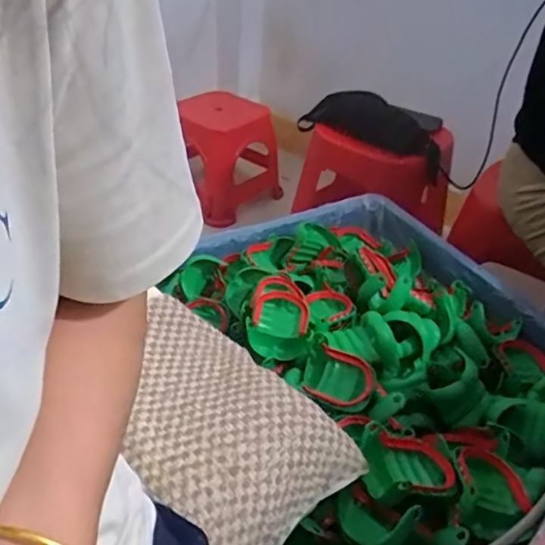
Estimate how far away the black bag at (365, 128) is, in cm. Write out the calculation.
Endpoints: (301, 116), (439, 171)
Real size ≈ 33.9 cm
Apparent size = √((439 − 301)² + (171 − 116)²) = 149 px
Focal length ≈ 550 px
Distance from the camera = focal length × real size ÷ apparent size = 550 × 33.9 ÷ 149 = 125.1 cm
